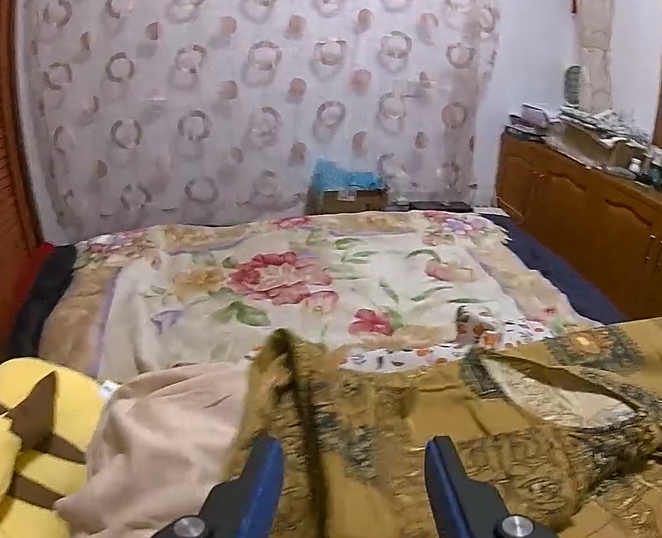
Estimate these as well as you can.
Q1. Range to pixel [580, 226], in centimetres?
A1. 162.2 cm

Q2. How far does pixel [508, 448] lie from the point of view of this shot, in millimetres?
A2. 234 mm

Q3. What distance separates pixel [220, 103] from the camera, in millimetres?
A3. 1752 mm

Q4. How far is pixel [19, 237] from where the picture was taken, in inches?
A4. 33.1 in

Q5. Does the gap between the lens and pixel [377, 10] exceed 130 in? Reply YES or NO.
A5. NO

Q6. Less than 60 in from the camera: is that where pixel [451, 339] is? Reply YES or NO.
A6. YES

